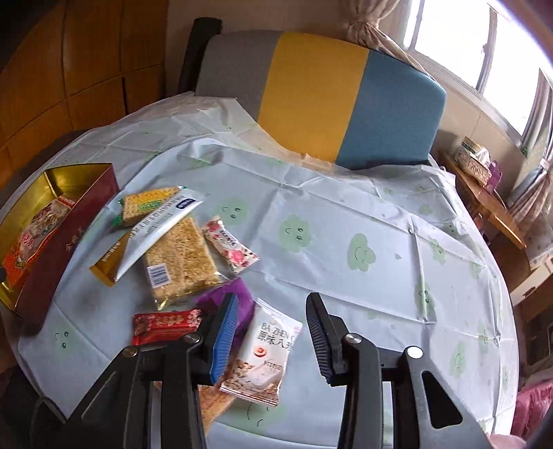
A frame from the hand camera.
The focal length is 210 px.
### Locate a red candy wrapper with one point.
(165, 324)

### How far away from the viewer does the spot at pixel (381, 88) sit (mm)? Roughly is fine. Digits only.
582

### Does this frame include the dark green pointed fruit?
no

